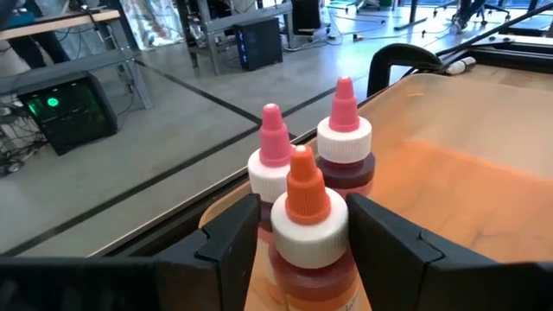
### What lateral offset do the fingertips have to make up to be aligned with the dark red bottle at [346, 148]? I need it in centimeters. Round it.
2 centimetres to the right

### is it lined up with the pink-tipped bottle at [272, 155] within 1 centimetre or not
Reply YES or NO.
NO

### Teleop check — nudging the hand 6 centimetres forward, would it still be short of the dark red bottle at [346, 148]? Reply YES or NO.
NO

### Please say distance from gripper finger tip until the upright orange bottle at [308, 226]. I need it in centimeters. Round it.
2 centimetres

